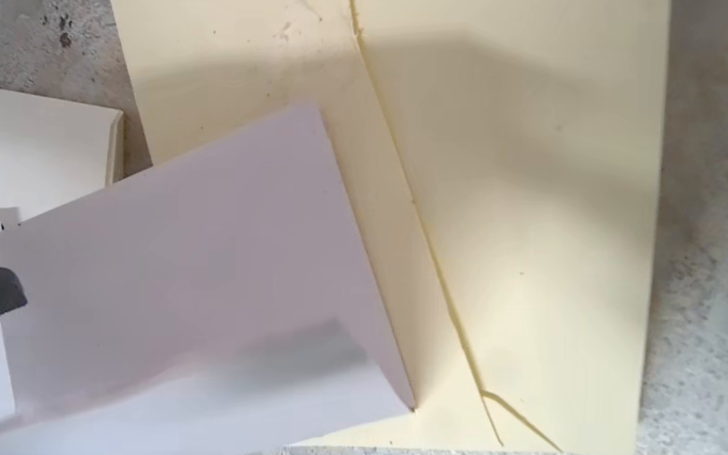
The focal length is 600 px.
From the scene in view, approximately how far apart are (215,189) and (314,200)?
0.03 m

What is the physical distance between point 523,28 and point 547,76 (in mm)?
12

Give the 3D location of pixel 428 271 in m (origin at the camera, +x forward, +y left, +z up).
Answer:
(0.161, -0.016, -0.011)

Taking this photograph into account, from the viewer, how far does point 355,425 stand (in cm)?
17.0

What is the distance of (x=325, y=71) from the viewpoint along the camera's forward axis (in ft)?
0.54

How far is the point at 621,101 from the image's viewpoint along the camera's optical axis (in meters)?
0.13

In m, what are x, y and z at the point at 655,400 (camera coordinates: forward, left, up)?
(0.145, -0.066, -0.037)

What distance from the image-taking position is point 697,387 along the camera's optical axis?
0.14 m

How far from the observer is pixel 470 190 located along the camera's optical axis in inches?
5.99

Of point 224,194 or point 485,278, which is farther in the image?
point 224,194

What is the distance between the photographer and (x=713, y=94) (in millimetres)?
128

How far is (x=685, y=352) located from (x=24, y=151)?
9.42 inches

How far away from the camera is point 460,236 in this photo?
0.511ft

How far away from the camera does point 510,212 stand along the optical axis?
0.15 m

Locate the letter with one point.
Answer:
(179, 253)

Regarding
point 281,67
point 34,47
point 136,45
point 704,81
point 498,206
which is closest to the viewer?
point 704,81

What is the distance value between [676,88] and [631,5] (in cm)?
1.9

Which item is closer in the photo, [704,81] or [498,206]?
[704,81]
